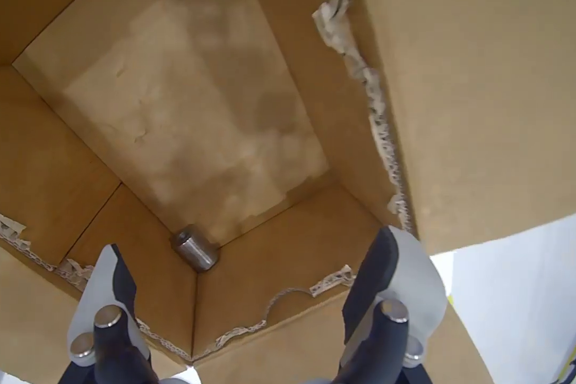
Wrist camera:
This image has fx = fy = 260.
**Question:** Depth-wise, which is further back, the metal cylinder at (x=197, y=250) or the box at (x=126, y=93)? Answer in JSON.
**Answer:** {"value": "metal cylinder"}

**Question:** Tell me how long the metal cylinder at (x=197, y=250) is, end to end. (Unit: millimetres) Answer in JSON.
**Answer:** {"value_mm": 61}

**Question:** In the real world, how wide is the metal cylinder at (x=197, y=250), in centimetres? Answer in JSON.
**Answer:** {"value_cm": 3.8}

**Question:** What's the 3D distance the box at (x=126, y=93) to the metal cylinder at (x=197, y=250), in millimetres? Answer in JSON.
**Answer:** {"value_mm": 191}

